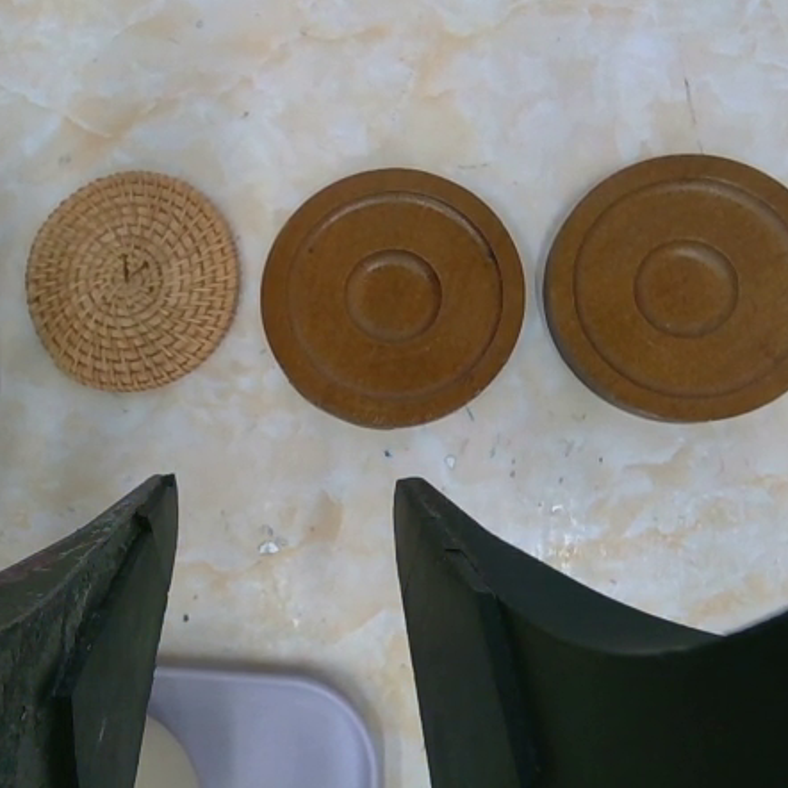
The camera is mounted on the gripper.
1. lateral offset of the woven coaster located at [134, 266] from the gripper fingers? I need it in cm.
left: 7.0
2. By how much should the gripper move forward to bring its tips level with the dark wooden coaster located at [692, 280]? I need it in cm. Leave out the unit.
13.7
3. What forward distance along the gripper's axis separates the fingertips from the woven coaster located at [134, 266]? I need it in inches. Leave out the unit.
6.4
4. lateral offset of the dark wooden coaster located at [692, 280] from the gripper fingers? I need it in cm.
right: 16.2
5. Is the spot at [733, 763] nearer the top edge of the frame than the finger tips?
no
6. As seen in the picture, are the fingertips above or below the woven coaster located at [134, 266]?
below
